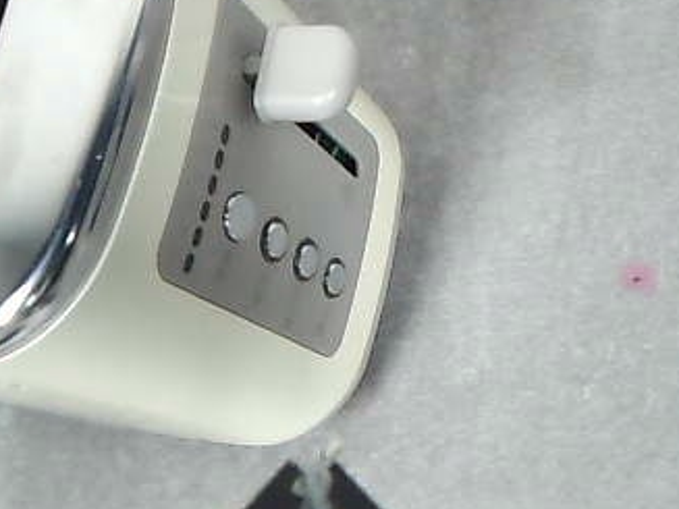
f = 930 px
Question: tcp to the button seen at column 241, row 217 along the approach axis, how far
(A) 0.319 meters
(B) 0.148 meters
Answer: B

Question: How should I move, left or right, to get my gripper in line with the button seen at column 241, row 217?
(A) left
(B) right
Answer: A

